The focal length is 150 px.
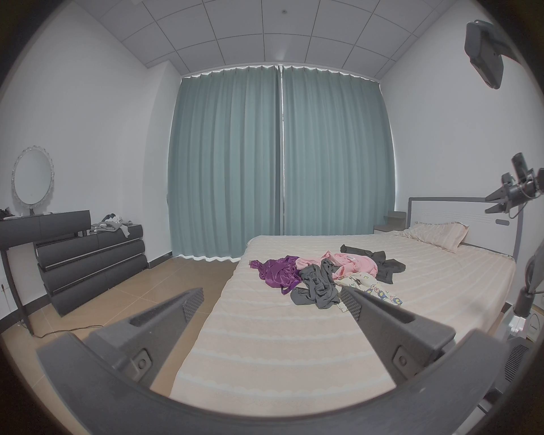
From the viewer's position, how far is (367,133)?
1.694 m

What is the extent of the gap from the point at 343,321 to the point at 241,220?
1.644m

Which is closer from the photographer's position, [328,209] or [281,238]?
[281,238]

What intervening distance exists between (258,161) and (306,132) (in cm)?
73.9

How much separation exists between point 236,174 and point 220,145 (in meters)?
0.459

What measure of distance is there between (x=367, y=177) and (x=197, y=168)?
231.6cm

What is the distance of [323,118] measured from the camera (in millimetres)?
1684

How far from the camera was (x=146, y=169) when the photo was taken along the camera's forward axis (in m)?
1.362

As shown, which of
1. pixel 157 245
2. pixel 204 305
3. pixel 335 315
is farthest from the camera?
pixel 157 245

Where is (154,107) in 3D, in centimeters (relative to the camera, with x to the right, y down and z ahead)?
(-148.7, -140.1, 126.6)

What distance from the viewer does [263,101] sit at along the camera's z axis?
5.463 feet

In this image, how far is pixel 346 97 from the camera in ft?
5.384

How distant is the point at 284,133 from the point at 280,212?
1.009m

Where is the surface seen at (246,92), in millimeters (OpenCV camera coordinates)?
(-339, -1747, 1649)

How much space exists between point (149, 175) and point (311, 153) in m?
2.039

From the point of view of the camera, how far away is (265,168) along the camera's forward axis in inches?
69.44

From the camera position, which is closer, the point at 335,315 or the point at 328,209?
the point at 335,315

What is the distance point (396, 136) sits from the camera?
1.584 metres

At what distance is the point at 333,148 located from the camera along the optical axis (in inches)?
68.02

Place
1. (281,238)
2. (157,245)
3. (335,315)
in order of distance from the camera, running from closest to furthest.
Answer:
(335,315) → (281,238) → (157,245)

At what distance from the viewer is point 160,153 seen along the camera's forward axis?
1573mm

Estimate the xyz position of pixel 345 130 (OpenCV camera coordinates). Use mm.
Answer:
(1016, -1194, 1696)
